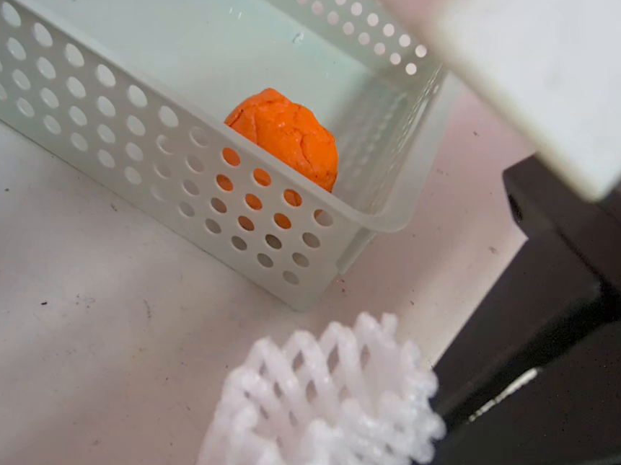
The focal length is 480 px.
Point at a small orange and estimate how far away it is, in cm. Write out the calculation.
Position in the image: (270, 120)
Edge pixels: (243, 101), (338, 163)
Size in pixels = sqrt((338 - 243)**2 + (163 - 101)**2) = 113 px
Physical size ~ 5.4 cm
Depth = focal length * physical size / size in pixels = 480 * 5.4 / 113 = 22.9 cm
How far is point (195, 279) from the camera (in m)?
0.24
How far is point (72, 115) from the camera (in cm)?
21.7
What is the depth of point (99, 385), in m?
0.20
